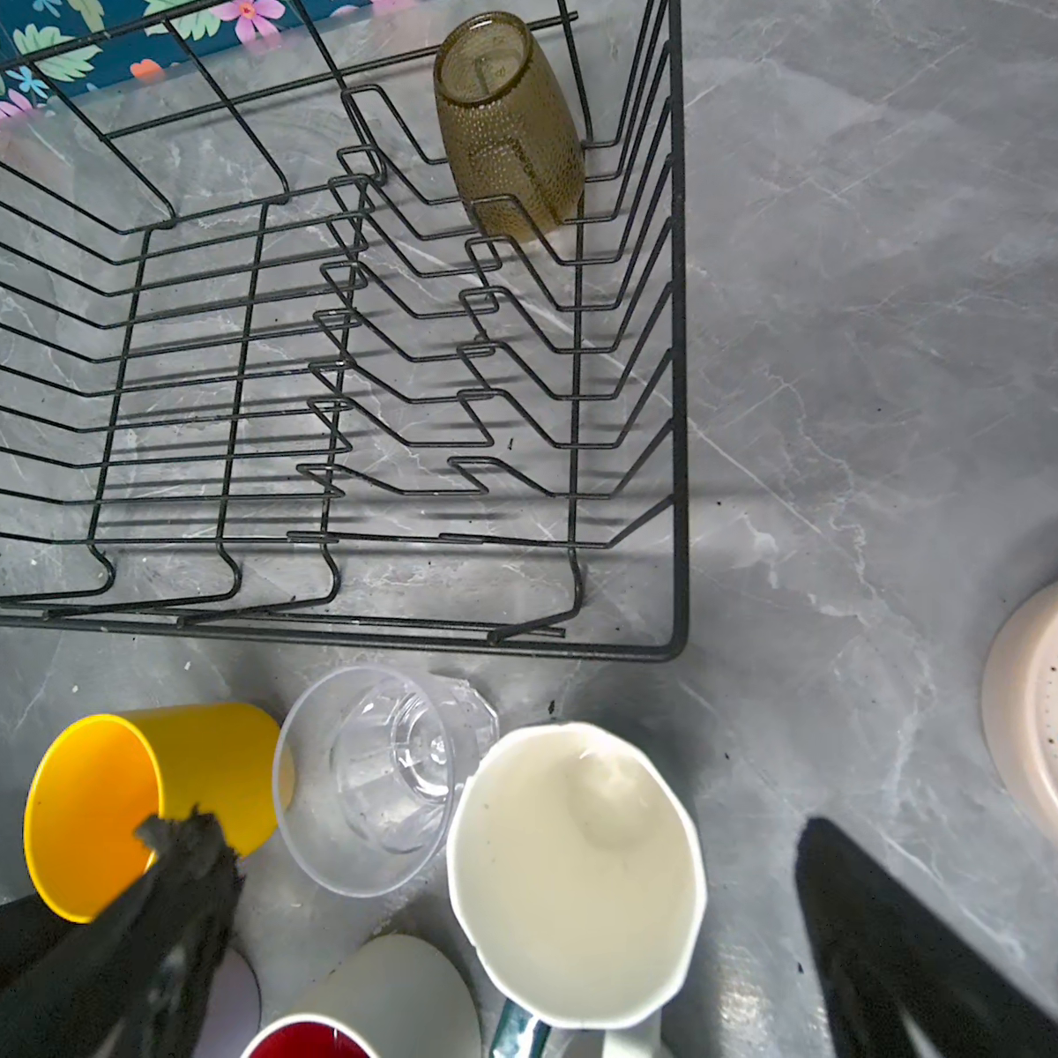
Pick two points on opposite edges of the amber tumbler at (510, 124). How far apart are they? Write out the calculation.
Real size ~ 6.3 cm
Opposite edges: (445, 147), (567, 106)
Apparent size = sqrt((567 - 445)**2 + (147 - 106)**2) = 129 px
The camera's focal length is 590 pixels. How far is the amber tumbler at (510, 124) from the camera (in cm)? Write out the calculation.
Distance = focal length * real size / apparent size = 590 * 6.3 / 129 = 28.8 cm
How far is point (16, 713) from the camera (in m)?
0.422
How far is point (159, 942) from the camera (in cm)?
7.0
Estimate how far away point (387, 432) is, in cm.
36.4
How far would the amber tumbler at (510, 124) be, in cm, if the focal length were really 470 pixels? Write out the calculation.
Distance = focal length * real size / apparent size = 470 * 6.3 / 129 = 23.0 cm
